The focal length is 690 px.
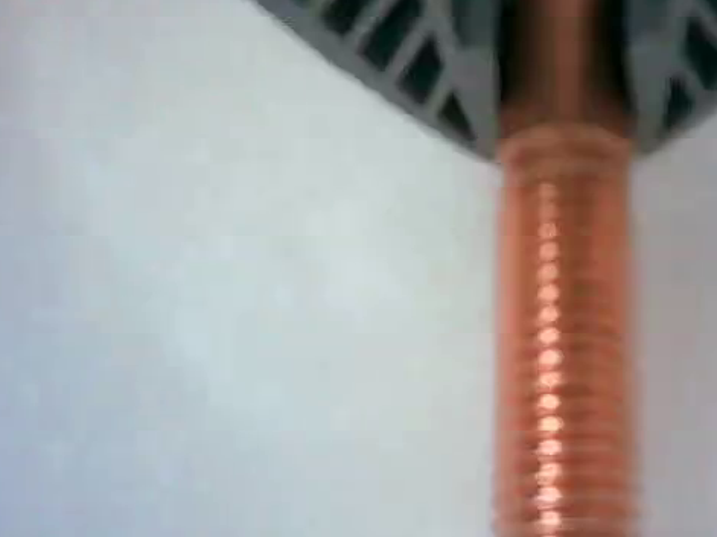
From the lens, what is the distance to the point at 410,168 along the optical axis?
116 millimetres

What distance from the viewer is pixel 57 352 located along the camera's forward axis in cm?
12.8

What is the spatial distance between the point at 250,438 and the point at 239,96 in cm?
6.8

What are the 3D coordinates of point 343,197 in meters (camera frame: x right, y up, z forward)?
(-0.003, 0.012, 0.118)

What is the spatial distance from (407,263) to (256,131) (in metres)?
0.04

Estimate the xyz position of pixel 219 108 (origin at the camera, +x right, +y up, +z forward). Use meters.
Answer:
(-0.022, 0.025, 0.109)

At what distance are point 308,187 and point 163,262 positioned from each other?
2.8 cm

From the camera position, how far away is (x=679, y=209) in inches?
4.55

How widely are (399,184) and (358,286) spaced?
0.067ft

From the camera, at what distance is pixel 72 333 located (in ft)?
0.41

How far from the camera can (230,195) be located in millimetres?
116

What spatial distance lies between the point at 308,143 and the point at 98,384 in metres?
0.06

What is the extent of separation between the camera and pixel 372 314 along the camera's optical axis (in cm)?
12.7

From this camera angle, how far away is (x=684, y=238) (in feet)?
0.39

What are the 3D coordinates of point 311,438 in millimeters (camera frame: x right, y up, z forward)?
(-10, -35, 140)

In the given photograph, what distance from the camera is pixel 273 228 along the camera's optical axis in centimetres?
11.9

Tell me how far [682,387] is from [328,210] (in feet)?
0.27

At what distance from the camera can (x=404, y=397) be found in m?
0.14
